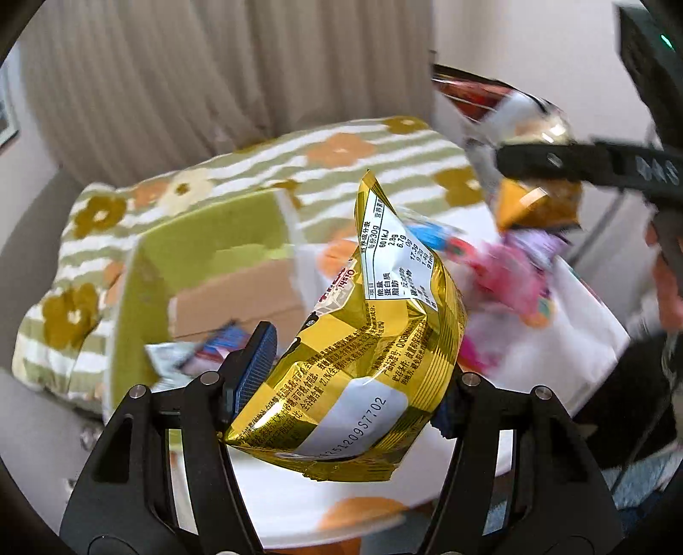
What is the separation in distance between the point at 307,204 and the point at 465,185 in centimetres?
53.3

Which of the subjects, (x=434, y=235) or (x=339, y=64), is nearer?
(x=434, y=235)

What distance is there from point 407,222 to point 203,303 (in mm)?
342

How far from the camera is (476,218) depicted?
0.462m

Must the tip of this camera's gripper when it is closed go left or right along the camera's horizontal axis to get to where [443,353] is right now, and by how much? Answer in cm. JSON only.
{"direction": "right", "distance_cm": 3.2}

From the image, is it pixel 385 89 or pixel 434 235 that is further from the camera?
pixel 385 89

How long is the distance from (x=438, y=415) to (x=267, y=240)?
0.390 m

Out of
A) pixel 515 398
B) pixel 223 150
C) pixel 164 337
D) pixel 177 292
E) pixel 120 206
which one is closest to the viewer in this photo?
pixel 515 398

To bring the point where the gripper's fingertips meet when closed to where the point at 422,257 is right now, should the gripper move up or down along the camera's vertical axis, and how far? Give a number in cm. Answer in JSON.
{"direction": "up", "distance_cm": 3.7}

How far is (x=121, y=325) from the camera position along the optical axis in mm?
236

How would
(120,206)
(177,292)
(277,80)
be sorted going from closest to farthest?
(177,292), (120,206), (277,80)

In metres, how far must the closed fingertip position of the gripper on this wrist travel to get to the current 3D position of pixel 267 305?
0.273

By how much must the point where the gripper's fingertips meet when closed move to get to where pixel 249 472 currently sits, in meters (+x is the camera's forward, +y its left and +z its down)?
(0.097, 0.110, 0.217)

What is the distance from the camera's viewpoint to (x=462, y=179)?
819mm

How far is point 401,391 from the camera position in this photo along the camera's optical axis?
65 mm

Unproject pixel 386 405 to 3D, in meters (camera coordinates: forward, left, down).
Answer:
(0.063, -0.012, 0.039)

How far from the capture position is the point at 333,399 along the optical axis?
0.206 feet

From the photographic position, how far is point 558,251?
1.011 feet

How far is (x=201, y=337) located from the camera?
1.137 ft

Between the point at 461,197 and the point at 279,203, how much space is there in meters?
0.631

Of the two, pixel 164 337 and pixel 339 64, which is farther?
pixel 339 64

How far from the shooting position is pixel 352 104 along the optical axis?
1.260 metres

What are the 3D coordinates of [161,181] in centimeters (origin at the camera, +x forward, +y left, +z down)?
(104.8, 89.7, -40.6)

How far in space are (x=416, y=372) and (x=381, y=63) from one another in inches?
59.10

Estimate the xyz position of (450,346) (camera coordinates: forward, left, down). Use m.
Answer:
(0.078, -0.036, 0.027)

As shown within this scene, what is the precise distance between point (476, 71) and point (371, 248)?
1234mm

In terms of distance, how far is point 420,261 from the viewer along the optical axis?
0.090 metres
